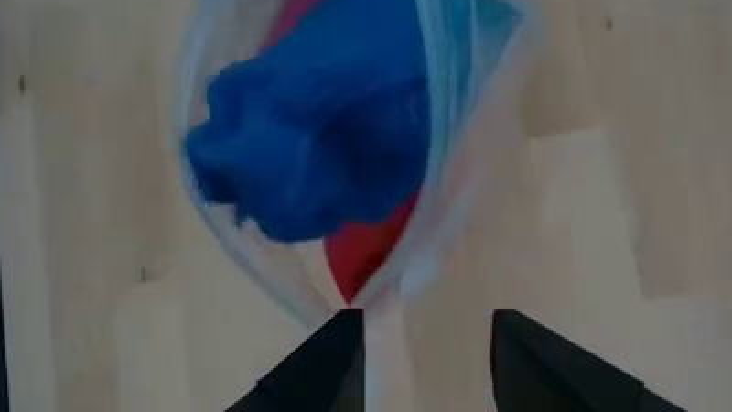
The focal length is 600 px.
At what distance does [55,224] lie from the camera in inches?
14.57

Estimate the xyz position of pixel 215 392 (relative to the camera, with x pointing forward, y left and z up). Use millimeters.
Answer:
(334, 86, -106)

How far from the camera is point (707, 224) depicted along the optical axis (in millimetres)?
310

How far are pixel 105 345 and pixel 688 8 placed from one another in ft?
1.274

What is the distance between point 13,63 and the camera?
1.294 feet

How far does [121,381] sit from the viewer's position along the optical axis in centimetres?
34.4

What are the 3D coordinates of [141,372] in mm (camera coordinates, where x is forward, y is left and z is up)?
(344, 131, -97)

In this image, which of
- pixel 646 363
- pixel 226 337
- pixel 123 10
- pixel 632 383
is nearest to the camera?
pixel 632 383

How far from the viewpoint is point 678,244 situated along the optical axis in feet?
1.017

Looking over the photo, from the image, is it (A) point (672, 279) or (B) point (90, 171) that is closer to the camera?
(A) point (672, 279)

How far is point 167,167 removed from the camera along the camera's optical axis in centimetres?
36.5

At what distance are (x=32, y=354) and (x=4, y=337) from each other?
0.87 inches

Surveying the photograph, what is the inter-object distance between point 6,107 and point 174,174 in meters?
0.129

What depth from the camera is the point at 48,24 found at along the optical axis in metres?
0.395

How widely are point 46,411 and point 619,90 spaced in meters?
0.379

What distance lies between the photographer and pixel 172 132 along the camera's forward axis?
36.9 centimetres

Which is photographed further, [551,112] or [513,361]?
[551,112]
